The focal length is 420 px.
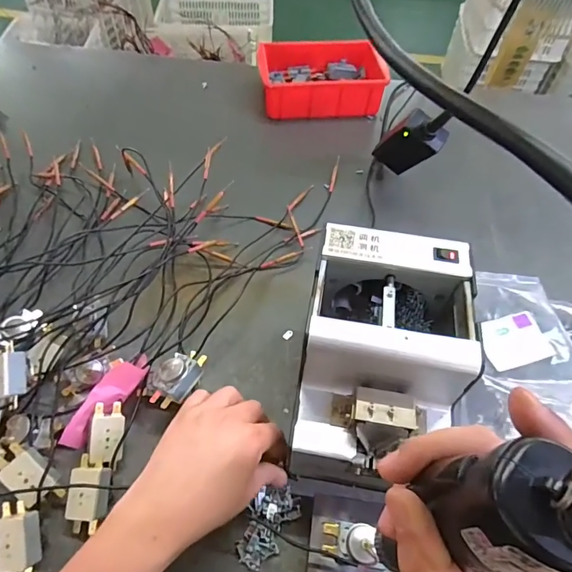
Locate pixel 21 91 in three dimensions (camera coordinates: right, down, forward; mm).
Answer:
(-457, -335, 730)

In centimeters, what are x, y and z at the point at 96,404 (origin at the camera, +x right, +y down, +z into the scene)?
(-16.8, 10.5, 37.5)

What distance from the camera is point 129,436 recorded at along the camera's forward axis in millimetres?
394

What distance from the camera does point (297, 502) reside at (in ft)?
1.212

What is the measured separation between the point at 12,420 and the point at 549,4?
6.973ft

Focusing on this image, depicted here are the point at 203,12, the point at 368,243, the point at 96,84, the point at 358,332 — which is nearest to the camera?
the point at 358,332

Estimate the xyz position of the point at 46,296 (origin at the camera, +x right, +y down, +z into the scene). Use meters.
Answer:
(-0.271, 0.012, 0.479)

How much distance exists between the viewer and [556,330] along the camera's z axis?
40.0 centimetres

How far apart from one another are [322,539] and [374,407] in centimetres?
11.7

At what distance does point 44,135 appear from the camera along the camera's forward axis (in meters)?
0.698

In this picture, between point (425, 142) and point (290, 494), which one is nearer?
point (290, 494)

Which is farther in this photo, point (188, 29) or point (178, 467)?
point (188, 29)

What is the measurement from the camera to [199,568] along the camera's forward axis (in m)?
0.340

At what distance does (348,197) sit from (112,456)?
1.398ft

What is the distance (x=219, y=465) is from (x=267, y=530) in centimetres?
10.1

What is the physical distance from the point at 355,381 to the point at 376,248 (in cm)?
11.1

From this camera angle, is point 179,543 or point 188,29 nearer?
point 179,543

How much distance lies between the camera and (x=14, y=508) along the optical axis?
33.1 cm

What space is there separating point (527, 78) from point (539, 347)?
6.116ft

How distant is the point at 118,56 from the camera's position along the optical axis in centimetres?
78.2

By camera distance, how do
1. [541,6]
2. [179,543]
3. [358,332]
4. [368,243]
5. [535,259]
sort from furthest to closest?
[541,6] → [535,259] → [368,243] → [358,332] → [179,543]

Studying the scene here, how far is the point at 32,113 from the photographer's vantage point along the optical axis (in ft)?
2.354

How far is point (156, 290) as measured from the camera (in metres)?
0.477
